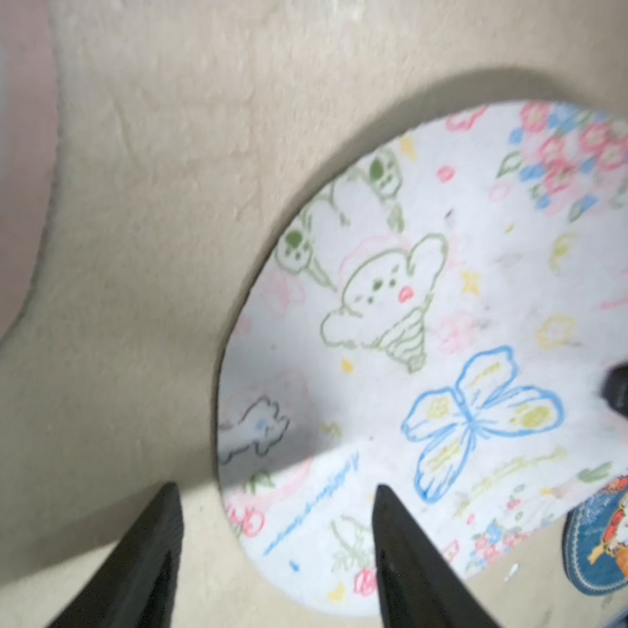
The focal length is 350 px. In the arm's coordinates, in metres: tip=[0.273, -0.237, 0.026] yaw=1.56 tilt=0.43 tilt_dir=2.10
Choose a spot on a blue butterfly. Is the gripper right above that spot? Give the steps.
Blue butterfly: pixel (485, 413)
Going straight down, the gripper lands at: (279, 482)
Error right in the image ≈ 0.074 m
Error up in the image ≈ 0.009 m
Image right, in the arm's axes = (cos(yaw), sin(yaw)) = (cos(1.56), sin(1.56)) = (0.011, 1.000)
Image up, in the arm's axes = (-sin(yaw), cos(yaw)) = (-1.000, 0.011)
Move = error right * image right + error up * image up = 0.074 * (0.011, 1.000) + 0.009 * (-1.000, 0.011) = (-0.008, 0.074) m
New position = tip + move = (0.273, -0.237) + (-0.008, 0.074) = (0.265, -0.163) m
Length of the move = sqrt((-0.008)^2 + 0.074^2) = 0.074 m
Lined up (within 0.02 m)? 0.074 >= 0.02, so no
